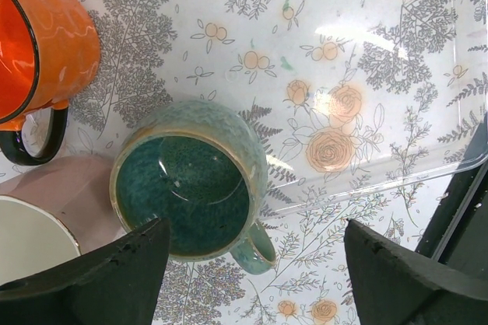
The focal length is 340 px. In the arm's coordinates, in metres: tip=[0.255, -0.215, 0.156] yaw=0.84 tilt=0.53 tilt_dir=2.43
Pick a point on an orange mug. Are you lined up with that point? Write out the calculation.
Orange mug: at (14, 43)
Where the gripper would land: (257, 179)
Gap right in the image ≈ -0.184 m
Gap up in the image ≈ 0.082 m
Image right, in the arm's axes = (cos(yaw), sin(yaw)) = (cos(0.84), sin(0.84)) = (0.667, 0.745)
Image up, in the arm's axes = (-sin(yaw), cos(yaw)) = (-0.745, 0.667)
Move = gap right · image right + gap up · image up = -0.184 · (0.667, 0.745) + 0.082 · (-0.745, 0.667) = (-0.184, -0.082) m
New position = tip + move = (0.255, -0.215) + (-0.184, -0.082) = (0.071, -0.297) m
Length of the move = √((-0.184)² + (-0.082)²) = 0.201 m
Lined up (within 0.02 m)? 0.201 ≥ 0.02, so no
